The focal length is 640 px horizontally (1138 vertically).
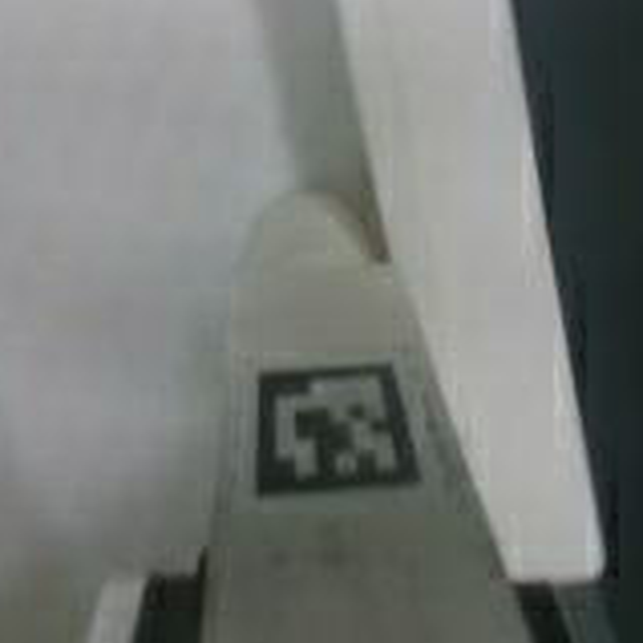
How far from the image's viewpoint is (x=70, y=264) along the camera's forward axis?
0.140 meters

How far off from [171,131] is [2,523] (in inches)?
2.68

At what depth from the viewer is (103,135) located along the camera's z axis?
0.442 feet

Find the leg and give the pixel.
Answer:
(337, 442)

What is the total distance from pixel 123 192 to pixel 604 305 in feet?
0.363

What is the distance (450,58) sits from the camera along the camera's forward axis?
11.0 cm

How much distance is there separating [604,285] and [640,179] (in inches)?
0.60

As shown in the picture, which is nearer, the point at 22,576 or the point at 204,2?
the point at 204,2

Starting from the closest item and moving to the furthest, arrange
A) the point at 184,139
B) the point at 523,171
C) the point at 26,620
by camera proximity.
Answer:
the point at 523,171
the point at 184,139
the point at 26,620

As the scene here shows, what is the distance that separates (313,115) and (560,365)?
0.057 m

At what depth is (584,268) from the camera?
0.149 metres

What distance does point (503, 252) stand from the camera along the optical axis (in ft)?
0.387

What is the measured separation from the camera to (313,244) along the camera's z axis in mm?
131

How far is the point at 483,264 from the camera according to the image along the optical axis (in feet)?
0.388

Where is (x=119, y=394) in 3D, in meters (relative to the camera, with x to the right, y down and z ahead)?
(-0.047, 0.009, 0.146)

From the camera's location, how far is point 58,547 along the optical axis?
15.3 centimetres

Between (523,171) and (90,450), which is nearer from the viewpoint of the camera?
(523,171)

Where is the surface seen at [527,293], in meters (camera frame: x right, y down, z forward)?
(0.038, -0.003, 0.120)
